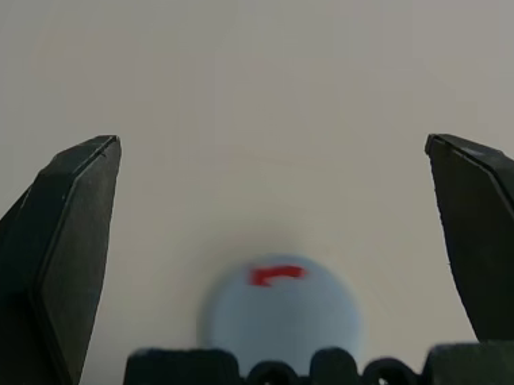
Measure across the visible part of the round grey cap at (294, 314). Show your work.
Real span ≈ 5.0 cm
Edges: (202, 314), (359, 314)
Apparent span = 359 - 202 = 157 px
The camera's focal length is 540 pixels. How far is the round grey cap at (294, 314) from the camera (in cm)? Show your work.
Distance = focal length · real span / apparent span = 540 · 5.0 / 157 = 17.2 cm
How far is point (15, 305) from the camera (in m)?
0.077
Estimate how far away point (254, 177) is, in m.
0.208
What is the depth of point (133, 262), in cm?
18.7
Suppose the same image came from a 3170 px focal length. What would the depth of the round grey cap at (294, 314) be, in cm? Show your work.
Distance = focal length · real span / apparent span = 3170 · 5.0 / 157 = 101.0 cm
